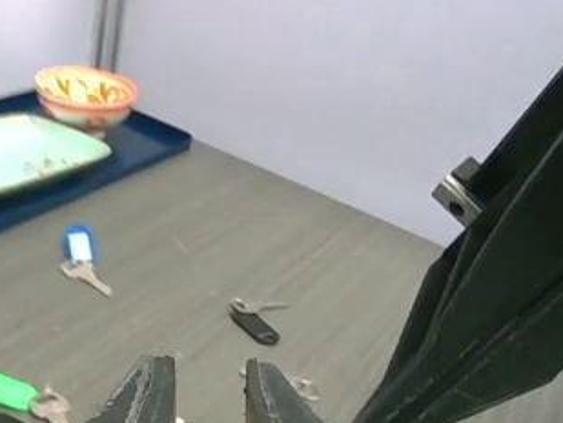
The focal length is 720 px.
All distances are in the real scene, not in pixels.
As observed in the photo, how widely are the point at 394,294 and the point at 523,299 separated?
0.497 meters

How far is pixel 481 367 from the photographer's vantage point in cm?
18.2

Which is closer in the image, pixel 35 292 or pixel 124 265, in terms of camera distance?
pixel 35 292

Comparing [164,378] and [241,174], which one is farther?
[241,174]

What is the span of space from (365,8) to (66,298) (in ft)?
1.523

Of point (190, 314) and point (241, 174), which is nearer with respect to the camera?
point (190, 314)

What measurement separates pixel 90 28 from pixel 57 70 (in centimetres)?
14.2

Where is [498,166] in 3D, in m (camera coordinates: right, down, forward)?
(0.063, -0.013, 0.217)

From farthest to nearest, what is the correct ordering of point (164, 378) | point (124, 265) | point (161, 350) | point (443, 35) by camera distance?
point (443, 35) → point (124, 265) → point (161, 350) → point (164, 378)

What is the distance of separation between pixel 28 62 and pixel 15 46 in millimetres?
33

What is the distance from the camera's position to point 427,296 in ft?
0.757

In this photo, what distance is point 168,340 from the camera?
52.2 cm

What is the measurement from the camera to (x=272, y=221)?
747 millimetres

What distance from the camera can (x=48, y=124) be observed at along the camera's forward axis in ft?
2.523

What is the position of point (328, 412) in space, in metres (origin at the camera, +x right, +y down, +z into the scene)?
(0.033, 0.141, 0.494)

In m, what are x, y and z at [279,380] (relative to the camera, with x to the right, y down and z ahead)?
(0.000, 0.030, 0.126)

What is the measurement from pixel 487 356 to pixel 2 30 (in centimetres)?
78.1

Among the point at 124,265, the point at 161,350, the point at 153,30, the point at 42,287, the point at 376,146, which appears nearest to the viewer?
the point at 161,350

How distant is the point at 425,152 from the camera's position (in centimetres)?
81.2

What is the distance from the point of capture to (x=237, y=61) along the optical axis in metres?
0.898

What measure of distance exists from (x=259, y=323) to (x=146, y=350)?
101mm

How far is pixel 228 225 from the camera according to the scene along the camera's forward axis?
2.342ft

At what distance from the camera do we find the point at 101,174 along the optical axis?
2.439 ft
